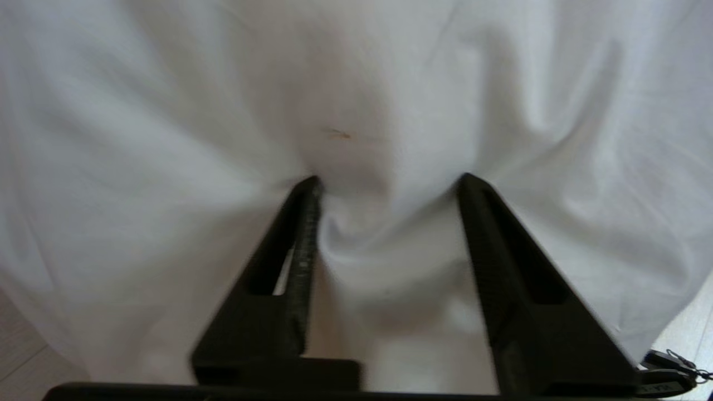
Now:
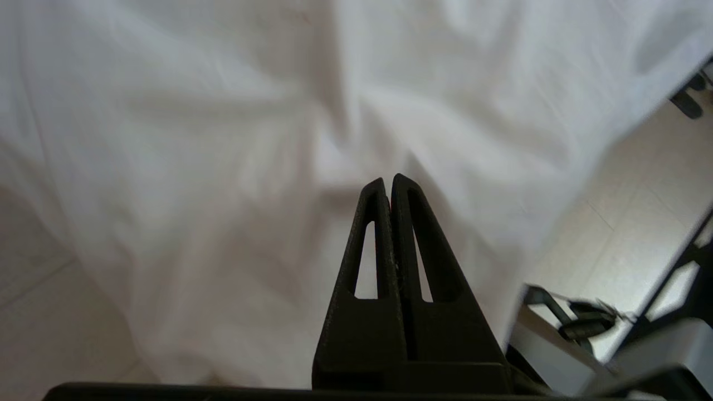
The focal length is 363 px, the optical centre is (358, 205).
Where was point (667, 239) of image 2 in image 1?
out of view
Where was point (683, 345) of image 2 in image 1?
out of view
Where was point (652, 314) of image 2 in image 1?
out of view
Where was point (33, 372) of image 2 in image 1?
out of view
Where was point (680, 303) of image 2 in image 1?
out of view
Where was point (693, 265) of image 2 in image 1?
out of view
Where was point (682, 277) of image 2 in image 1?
out of view
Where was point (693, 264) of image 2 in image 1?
out of view
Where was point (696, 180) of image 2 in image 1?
out of view
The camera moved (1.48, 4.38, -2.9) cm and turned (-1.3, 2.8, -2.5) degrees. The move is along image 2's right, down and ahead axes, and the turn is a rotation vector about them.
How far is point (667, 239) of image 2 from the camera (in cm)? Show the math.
Match in image 1: out of view, so can't triangulate
Depth by eye ≈ 114.9 cm
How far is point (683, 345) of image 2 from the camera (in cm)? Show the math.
Match in image 1: out of view, so can't triangulate
Depth by eye ≈ 30.6 cm
